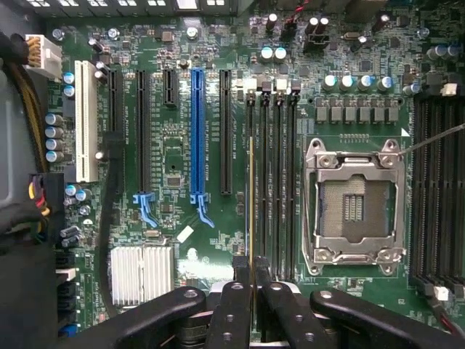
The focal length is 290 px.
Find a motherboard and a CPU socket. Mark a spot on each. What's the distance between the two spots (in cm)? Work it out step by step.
Motherboard: pixel (264, 123), depth ≈ 21.2 cm
CPU socket: pixel (354, 190), depth ≈ 21.3 cm
Offset across the image ≈ 8.4 cm
Depth offset = 21.3 − 21.2 = 0.1 cm
Total distance = √(offset across the image² + depth offset²) = √(8.4² + 0.1²) = 8.4 cm
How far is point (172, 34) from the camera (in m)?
0.213
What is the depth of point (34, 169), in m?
0.213
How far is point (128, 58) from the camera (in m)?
0.214
